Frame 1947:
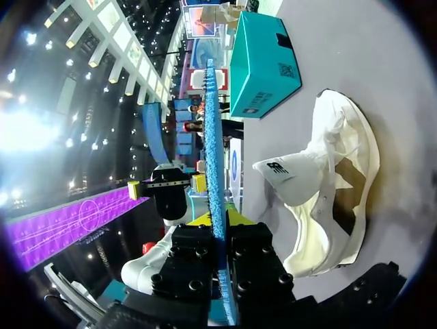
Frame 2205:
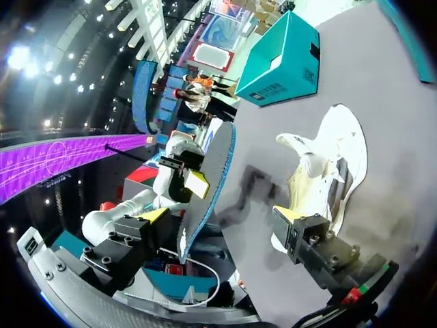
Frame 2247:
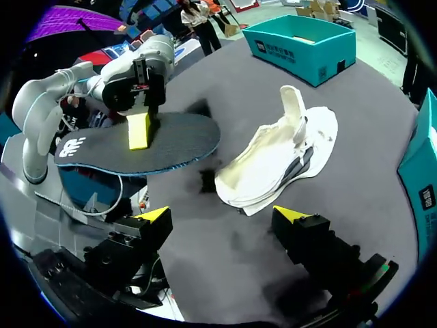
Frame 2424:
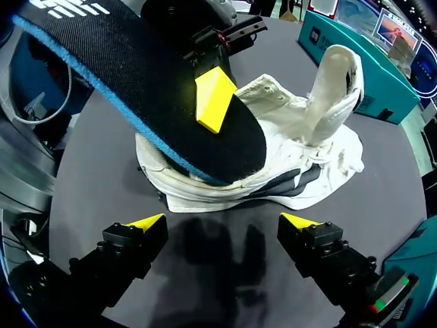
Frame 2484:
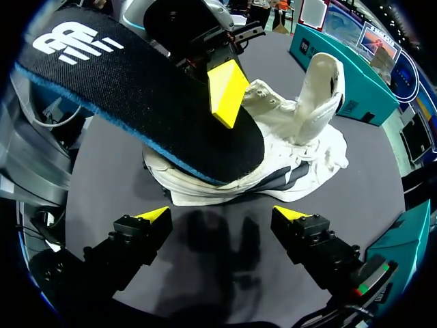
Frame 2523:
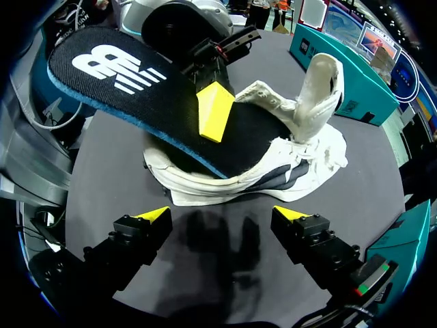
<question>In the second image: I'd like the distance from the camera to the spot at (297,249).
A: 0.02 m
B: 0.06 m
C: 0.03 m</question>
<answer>B</answer>
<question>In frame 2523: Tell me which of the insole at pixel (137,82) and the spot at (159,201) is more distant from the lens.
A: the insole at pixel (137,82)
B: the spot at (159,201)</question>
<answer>B</answer>
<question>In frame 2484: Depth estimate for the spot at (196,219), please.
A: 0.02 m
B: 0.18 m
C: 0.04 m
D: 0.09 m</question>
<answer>B</answer>
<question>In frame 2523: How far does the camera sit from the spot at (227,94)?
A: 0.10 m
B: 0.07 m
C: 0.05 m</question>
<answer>A</answer>
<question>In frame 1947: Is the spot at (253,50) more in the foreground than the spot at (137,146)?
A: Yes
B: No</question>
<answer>A</answer>
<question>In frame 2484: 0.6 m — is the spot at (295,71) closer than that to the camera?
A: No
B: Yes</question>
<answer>B</answer>
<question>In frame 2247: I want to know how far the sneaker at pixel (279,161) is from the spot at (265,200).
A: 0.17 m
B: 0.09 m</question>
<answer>B</answer>
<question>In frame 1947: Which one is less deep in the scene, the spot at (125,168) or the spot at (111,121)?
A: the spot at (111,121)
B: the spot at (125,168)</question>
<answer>A</answer>
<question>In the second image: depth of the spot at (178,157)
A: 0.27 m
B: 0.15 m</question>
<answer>A</answer>
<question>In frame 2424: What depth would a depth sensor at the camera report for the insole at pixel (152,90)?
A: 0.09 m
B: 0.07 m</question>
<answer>B</answer>
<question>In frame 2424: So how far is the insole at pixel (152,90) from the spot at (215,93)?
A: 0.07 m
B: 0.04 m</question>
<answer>B</answer>
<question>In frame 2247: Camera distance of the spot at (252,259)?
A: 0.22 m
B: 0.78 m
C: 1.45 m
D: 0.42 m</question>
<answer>A</answer>
